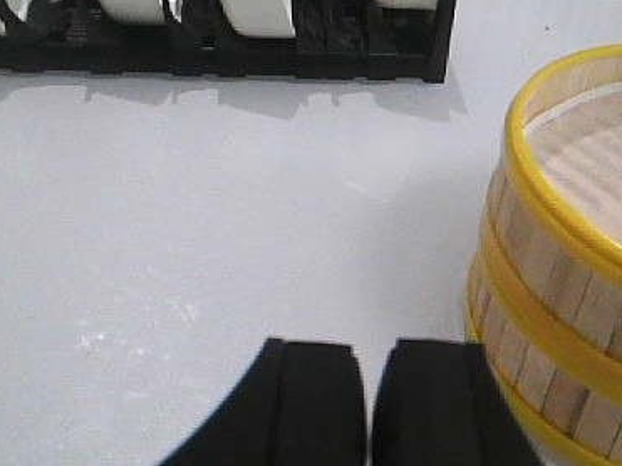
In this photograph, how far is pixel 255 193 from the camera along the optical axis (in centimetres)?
54.7

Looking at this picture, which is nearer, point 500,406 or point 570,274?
point 500,406

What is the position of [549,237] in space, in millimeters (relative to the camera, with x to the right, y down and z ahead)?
(102, 2, 347)

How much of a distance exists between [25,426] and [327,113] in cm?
32.2

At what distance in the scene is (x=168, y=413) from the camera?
1.354 feet

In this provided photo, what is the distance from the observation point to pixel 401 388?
0.340ft

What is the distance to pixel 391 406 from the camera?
3.98 inches

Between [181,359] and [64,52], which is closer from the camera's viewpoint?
[181,359]

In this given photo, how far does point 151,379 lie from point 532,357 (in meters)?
0.191

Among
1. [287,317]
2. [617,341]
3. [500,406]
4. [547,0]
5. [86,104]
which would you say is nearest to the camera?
[500,406]

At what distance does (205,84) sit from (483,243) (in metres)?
0.308

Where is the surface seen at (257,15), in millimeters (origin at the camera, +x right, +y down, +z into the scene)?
(-41, -165, 628)

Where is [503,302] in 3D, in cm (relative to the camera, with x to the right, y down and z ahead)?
(9.4, 3.4, 39.6)

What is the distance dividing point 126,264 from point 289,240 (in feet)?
0.320

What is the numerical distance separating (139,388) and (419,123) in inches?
12.04

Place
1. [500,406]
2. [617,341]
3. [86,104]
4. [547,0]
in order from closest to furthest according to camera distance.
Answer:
[500,406] < [617,341] < [86,104] < [547,0]

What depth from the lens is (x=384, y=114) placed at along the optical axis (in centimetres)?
62.7

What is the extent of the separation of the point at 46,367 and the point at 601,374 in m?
0.272

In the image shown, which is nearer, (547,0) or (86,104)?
(86,104)

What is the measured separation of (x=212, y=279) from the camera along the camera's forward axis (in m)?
0.484

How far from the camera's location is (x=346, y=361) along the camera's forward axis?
0.361 ft

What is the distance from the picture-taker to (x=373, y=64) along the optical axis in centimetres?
65.4

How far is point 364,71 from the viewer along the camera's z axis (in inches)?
25.85
